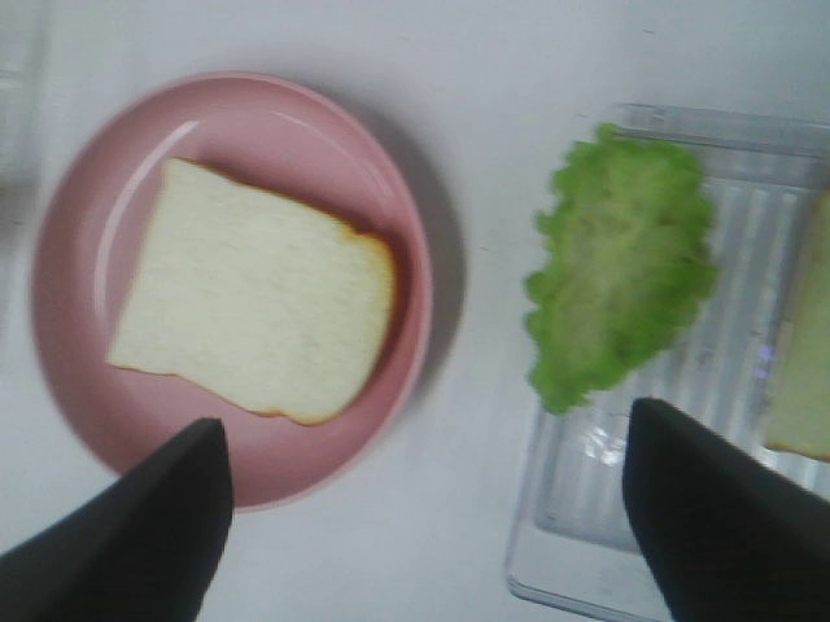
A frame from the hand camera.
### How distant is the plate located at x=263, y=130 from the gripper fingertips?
0.236 meters

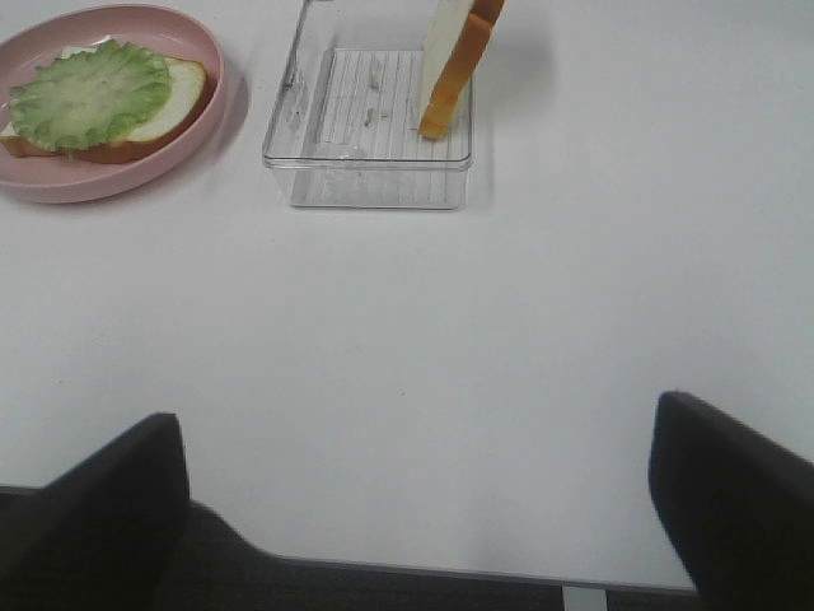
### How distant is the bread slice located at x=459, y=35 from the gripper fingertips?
0.322 meters

